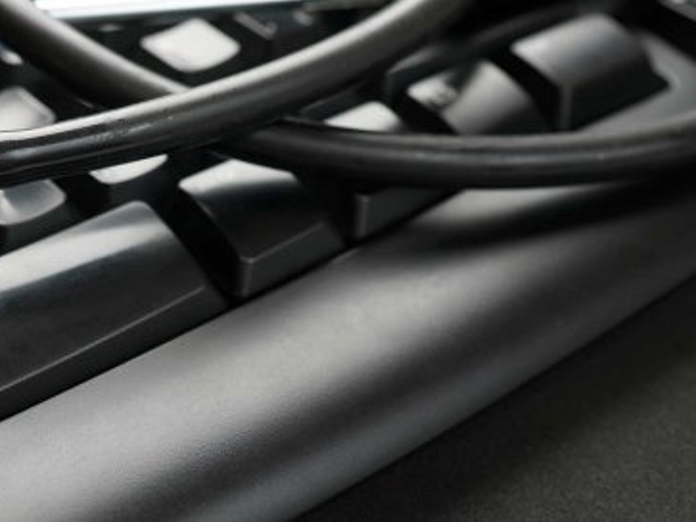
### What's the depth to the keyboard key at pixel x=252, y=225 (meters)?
I'd estimate 0.343 meters.

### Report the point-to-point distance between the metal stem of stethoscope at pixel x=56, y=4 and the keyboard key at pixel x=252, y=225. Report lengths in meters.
About 0.049 meters.

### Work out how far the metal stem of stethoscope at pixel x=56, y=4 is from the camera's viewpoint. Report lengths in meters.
About 0.360 meters.

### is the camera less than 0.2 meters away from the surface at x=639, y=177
Nope

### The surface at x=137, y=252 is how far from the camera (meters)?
I'd say 0.340 meters.

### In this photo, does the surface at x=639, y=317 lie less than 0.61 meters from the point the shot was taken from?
Yep

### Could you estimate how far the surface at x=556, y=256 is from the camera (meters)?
The camera is 0.352 meters from the surface at x=556, y=256.

